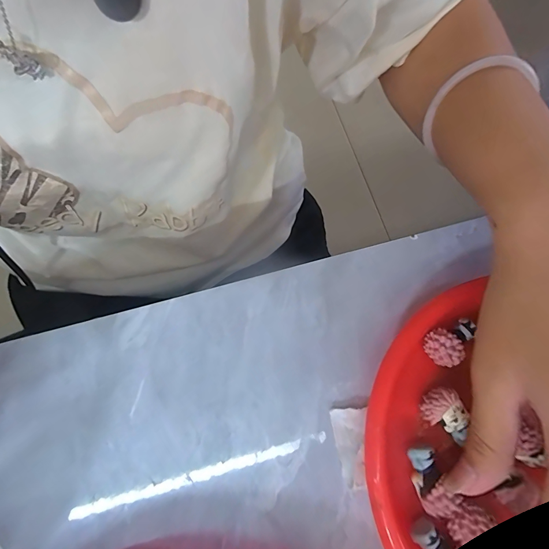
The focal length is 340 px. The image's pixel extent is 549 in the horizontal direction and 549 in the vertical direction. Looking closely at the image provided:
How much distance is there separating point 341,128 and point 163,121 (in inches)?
45.93

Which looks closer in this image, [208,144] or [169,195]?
[208,144]

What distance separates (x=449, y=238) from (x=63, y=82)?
227 mm

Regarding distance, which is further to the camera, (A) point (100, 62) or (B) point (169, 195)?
(B) point (169, 195)

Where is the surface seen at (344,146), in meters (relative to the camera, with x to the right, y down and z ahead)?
(0.247, -0.454, 1.220)

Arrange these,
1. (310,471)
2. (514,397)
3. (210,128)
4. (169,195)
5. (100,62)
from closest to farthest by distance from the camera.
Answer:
(514,397) < (100,62) < (310,471) < (210,128) < (169,195)

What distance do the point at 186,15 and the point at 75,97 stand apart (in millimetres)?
67

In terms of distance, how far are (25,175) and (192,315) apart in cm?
13.0

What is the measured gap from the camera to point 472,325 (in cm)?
18.1

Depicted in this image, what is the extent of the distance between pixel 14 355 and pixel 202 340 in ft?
0.339

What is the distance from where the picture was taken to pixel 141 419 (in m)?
0.183

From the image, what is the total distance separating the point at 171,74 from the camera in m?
0.164

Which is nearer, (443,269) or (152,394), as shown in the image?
(152,394)

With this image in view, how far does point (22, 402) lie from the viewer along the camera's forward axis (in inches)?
7.22

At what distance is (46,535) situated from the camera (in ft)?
0.546

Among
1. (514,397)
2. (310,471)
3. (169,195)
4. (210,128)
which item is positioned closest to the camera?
(514,397)

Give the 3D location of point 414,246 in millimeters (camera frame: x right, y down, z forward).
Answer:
(88, -18, 215)

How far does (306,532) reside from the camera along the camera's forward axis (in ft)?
0.556

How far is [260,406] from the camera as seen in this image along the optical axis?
18.5cm

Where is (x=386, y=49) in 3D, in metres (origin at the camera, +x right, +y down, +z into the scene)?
(0.074, -0.148, 0.227)

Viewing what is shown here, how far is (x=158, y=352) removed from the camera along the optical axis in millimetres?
193

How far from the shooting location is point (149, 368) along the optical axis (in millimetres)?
190

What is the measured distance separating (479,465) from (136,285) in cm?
31.3
